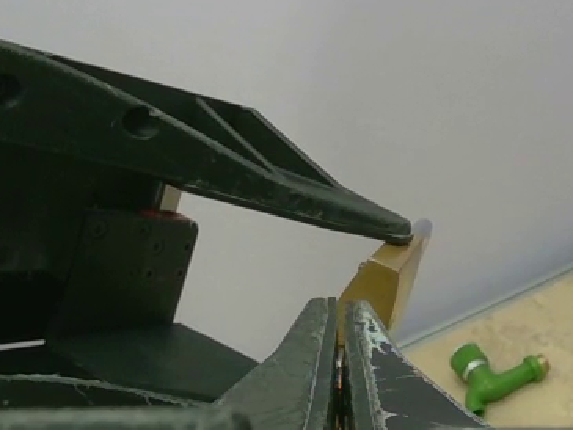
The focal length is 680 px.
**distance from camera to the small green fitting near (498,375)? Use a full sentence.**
Judging by eye, the small green fitting near (498,375) is 27.6 inches from the camera.

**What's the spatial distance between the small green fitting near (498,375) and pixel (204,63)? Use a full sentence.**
The estimated distance from pixel (204,63) to the small green fitting near (498,375) is 17.6 inches.

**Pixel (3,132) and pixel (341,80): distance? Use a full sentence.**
In the real scene, pixel (3,132) and pixel (341,80) are separated by 24.3 inches, point to point.

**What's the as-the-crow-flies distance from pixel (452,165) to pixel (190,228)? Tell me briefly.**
Straight-line distance, pixel (452,165) to pixel (190,228): 25.2 inches.

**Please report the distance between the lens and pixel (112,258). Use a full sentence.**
In this image, the depth of pixel (112,258) is roughly 8.6 inches.

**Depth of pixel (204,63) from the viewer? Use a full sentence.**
The depth of pixel (204,63) is 27.9 inches.

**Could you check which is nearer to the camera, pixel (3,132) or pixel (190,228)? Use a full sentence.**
Weighing pixel (3,132) against pixel (190,228) for camera distance, the nearer is pixel (3,132).

